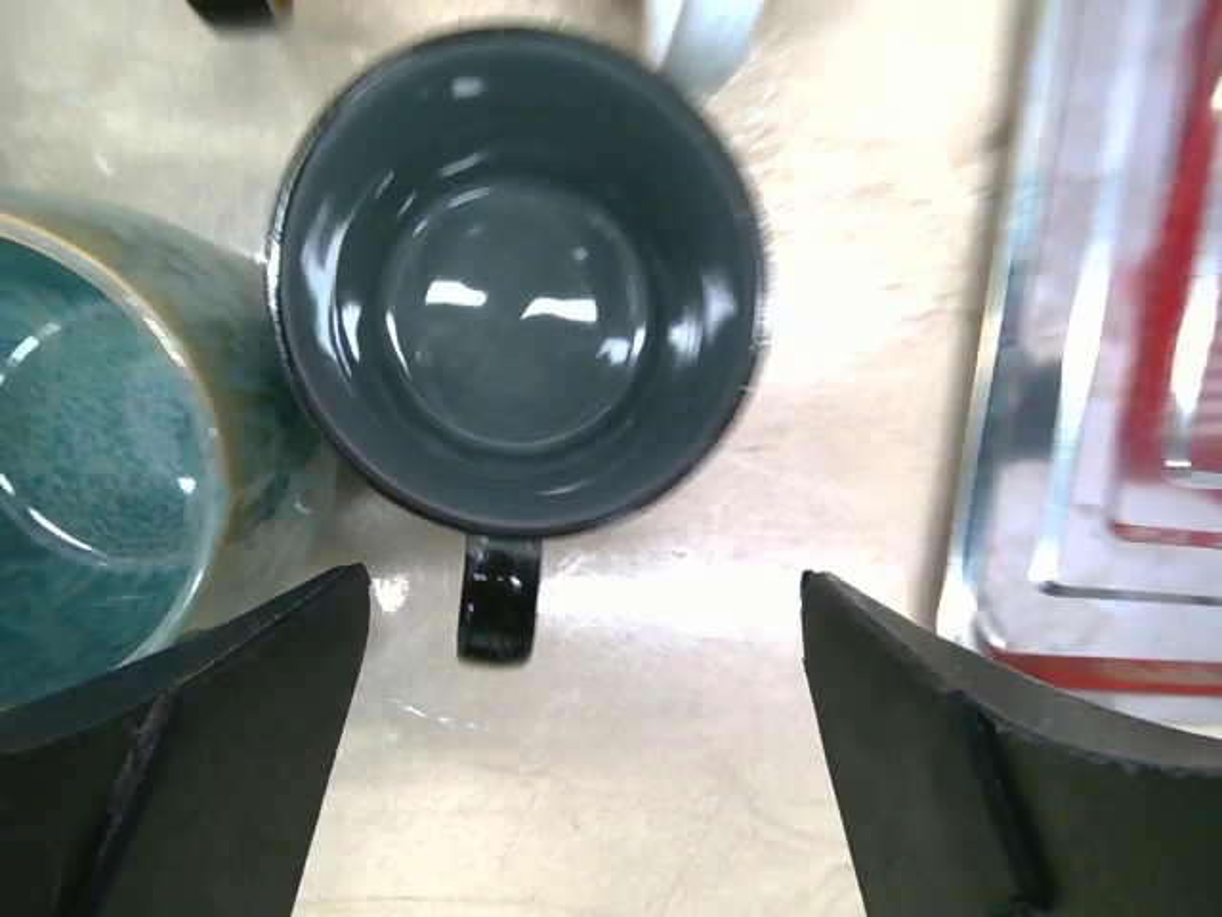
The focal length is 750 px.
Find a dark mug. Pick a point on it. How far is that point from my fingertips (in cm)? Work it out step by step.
Where the fingertips would meet: at (581, 587), depth ≈ 14.8 cm
Dark mug: at (516, 247), depth ≈ 20.3 cm
Forward = object depth − fingertip depth = 20.3 − 14.8 = 5.5 cm
Right of the fingertips ≈ -2.1 cm
Down from the fingertips ≈ -8.4 cm
Distance = √(forward² + right² + down²) = √(5.5² + (-2.1)² + (-8.4)²) = 10.3 cm
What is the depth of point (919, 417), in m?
0.241
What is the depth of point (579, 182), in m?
0.182
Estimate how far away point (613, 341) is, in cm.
21.2
